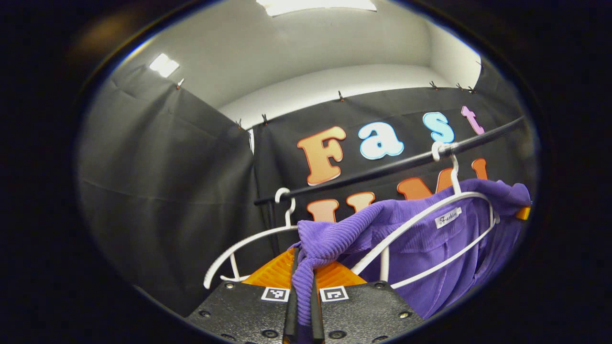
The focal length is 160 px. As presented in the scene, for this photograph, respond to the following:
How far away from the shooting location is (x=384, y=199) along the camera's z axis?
0.632m

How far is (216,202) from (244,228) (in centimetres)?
20.0

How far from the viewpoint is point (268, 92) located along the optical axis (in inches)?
79.08

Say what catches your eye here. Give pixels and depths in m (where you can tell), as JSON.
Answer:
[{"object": "white hanger", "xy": [471, 196]}, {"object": "black rail", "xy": [382, 169], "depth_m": 0.224}, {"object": "garment", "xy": [431, 253]}]

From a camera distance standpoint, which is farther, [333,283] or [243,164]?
[243,164]

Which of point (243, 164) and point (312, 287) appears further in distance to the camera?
point (243, 164)

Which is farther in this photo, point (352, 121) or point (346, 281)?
point (352, 121)

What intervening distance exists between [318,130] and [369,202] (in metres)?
0.533

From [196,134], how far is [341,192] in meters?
0.800

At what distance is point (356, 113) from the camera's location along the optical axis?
81.6 cm

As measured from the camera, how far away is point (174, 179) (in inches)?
16.80

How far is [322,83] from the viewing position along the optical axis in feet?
5.660

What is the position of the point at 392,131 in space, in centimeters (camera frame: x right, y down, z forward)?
(47.1, -26.6, 70.3)

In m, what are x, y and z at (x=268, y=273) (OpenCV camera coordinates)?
(-0.027, 0.081, 0.086)

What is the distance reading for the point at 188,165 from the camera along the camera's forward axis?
51.2 centimetres

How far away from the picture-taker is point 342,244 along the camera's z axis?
4.16 inches

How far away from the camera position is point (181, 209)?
414 mm

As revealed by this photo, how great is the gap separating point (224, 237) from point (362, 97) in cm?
118.2
